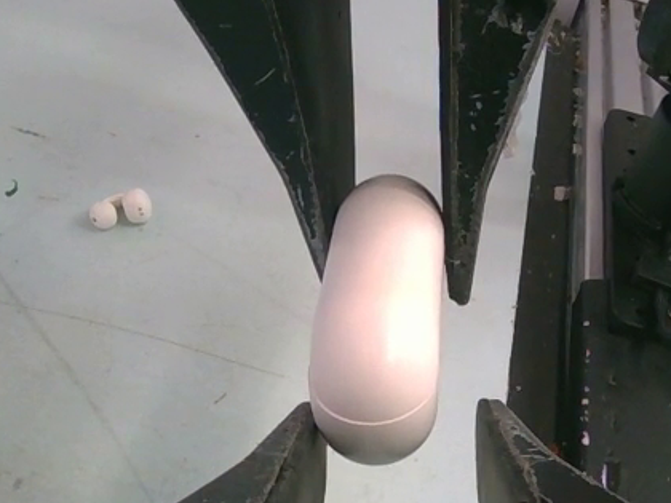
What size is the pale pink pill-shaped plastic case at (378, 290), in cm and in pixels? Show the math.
True size: about 5.9 cm
Edge pixels: (368, 465), (386, 175)
Size in the image = sqrt((386 - 368)^2 + (465 - 175)^2) = 291 px
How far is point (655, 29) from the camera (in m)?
0.314
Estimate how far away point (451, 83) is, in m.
0.121
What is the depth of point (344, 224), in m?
0.138
